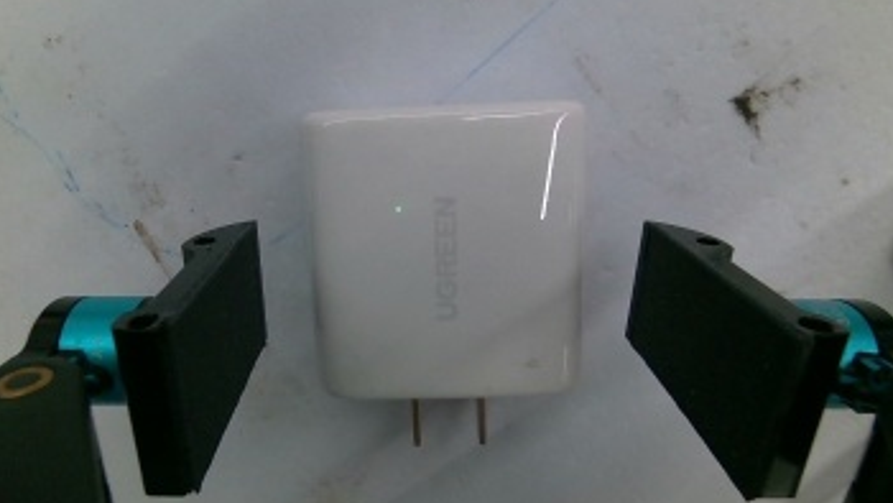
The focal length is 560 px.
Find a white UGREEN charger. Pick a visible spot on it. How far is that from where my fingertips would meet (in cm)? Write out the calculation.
Where the fingertips would meet: pixel (445, 289), depth ≈ 11.4 cm
White UGREEN charger: pixel (445, 182), depth ≈ 8.7 cm
Ahead = object depth - fingertip depth = 8.7 - 11.4 = -2.7 cm
Right of the fingertips ≈ -0.2 cm
Down from the fingertips ≈ -1.9 cm
Straight-line distance = sqrt(ahead^2 + right^2 + down^2) = sqrt((-2.7)^2 + (-0.2)^2 + (-1.9)^2) = 3.3 cm
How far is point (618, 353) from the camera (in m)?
0.120
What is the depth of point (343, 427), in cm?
12.6
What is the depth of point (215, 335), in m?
0.079
